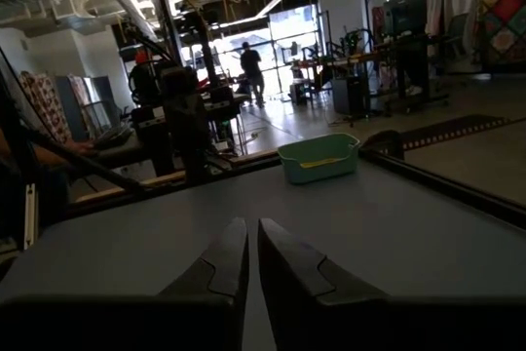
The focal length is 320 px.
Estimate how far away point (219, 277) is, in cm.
6.6
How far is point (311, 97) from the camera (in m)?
5.341
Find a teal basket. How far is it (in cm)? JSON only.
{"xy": [331, 164], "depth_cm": 62.3}
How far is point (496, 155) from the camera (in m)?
2.539
